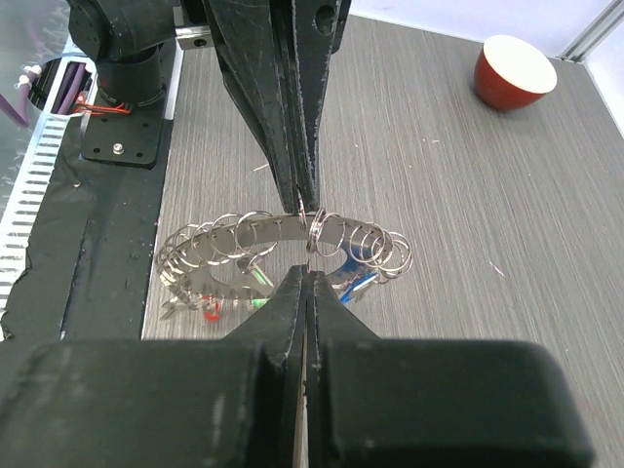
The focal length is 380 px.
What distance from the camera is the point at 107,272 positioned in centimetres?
33.2

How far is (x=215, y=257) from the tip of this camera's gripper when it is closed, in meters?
0.064

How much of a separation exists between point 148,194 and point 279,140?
267mm

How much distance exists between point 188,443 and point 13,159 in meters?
0.436

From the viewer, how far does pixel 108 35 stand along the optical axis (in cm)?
31.3

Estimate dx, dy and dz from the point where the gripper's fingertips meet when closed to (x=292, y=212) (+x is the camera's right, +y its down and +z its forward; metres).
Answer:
(-0.007, -0.028, 0.025)

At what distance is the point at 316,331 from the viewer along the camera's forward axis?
0.086 metres

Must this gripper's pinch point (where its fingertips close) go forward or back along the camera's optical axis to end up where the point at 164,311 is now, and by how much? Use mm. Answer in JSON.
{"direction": "forward", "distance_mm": 180}

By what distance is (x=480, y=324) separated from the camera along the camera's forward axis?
0.401 meters

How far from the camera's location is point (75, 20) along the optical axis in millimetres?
313

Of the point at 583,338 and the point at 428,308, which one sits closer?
the point at 428,308

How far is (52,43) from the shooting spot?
429mm

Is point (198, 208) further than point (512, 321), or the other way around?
point (512, 321)

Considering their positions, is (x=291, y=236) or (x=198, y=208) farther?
(x=198, y=208)

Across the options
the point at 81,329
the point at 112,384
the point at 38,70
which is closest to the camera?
the point at 112,384

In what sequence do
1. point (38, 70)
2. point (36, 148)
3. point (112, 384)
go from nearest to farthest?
point (112, 384) < point (36, 148) < point (38, 70)

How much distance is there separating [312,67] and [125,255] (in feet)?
0.906

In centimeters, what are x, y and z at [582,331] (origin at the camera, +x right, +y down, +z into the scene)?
(30.5, 11.2, 42.8)

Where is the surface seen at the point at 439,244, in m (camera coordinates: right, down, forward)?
(0.143, 0.012, 0.435)

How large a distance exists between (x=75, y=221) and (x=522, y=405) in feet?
1.279

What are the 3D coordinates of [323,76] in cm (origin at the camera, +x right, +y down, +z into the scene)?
(0.4, -5.9, 14.3)

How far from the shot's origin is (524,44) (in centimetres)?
56.2

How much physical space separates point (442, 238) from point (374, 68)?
27.4 cm

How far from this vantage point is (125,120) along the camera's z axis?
40.0cm

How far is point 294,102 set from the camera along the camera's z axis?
14.6cm

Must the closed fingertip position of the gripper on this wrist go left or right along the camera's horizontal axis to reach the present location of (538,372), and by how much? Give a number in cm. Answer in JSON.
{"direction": "right", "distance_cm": 2.2}
